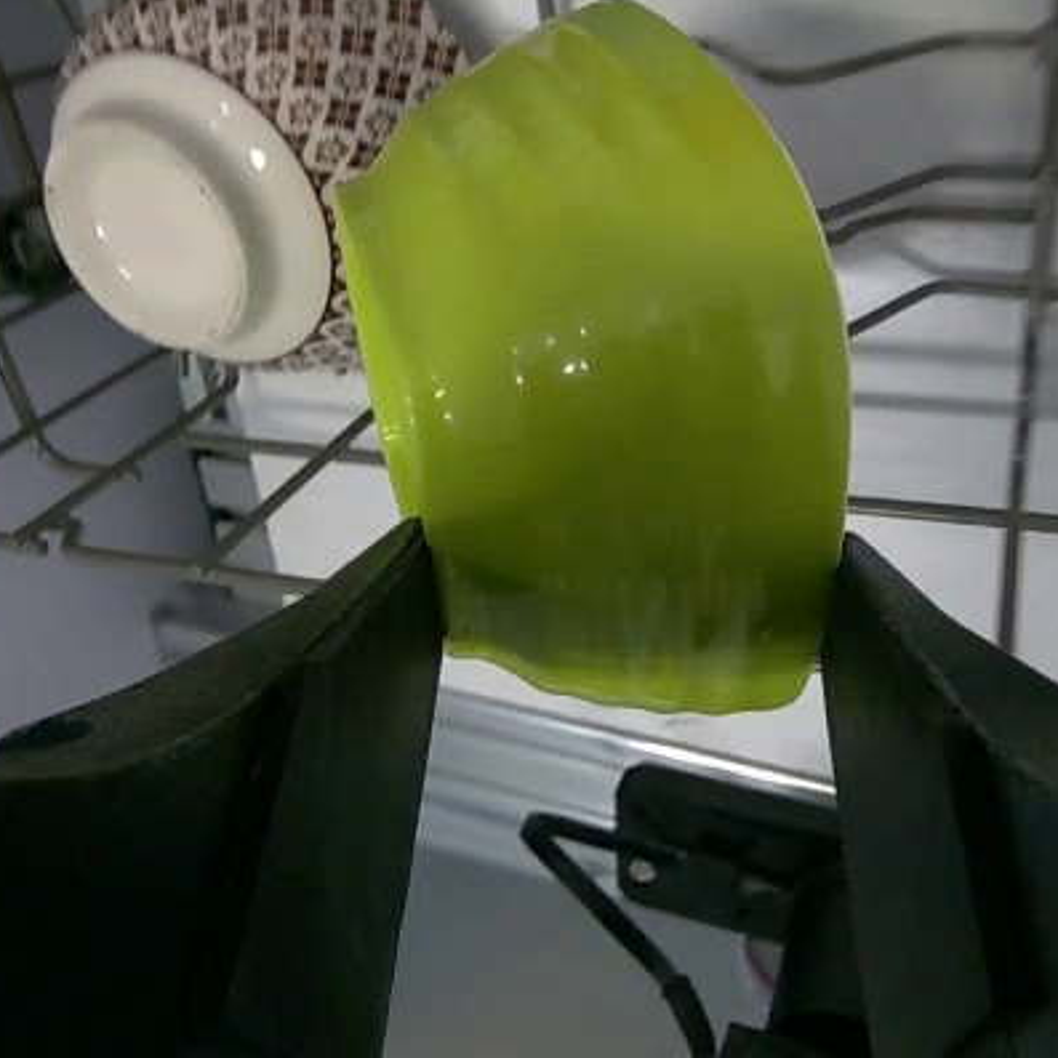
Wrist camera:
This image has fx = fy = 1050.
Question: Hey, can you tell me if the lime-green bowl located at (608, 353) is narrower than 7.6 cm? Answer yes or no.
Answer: Yes

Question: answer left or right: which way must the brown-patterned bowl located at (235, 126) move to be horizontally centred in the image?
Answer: right

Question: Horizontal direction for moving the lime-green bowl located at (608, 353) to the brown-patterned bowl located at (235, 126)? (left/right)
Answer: left

